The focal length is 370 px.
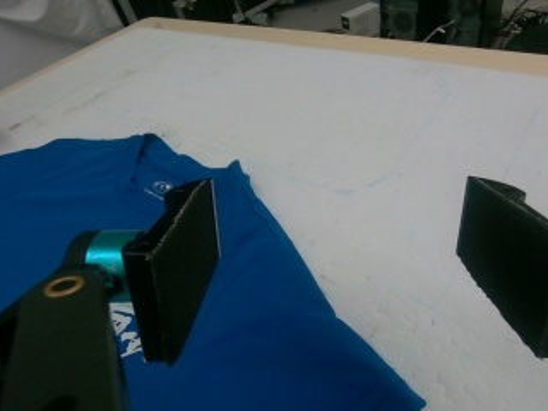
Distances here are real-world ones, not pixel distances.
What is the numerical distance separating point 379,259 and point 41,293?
0.597ft

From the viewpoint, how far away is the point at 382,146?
0.945ft

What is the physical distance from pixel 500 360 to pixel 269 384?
0.351 feet

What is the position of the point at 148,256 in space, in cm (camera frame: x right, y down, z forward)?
(-2.4, 1.0, 7.2)

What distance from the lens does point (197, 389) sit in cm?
18.3

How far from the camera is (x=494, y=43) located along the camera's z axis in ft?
5.005

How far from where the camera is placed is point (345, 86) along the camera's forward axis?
1.210ft

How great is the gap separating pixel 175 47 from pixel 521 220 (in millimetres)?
582

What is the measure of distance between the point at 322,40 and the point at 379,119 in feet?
0.657

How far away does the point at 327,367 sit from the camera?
17.3 cm

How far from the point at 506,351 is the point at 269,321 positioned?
114mm

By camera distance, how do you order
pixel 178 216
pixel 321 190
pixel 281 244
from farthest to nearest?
pixel 321 190
pixel 281 244
pixel 178 216

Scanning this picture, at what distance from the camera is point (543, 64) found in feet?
1.031

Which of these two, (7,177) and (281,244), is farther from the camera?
(7,177)

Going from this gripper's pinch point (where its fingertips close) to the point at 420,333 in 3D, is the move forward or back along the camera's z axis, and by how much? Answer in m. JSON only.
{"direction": "forward", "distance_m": 0.069}

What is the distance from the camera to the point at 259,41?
1.662 ft

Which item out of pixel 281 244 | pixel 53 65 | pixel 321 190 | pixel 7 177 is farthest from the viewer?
pixel 53 65

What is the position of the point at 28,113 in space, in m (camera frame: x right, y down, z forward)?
(-0.323, -0.121, 0.513)

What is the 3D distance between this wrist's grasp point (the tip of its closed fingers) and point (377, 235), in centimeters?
12.8

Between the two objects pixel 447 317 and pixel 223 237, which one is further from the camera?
pixel 223 237

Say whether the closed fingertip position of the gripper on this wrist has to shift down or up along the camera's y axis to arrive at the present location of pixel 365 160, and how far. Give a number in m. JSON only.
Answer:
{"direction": "up", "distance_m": 0.041}

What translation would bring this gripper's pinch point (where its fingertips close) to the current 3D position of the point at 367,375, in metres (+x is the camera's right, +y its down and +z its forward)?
(0.025, 0.071, 0.054)

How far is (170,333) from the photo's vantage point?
0.078m

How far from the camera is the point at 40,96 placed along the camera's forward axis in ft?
1.798

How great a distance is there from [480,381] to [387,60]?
1.065 ft

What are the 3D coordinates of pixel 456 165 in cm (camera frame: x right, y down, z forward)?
(12.9, -2.9, 25.4)

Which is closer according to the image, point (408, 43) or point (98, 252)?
point (98, 252)
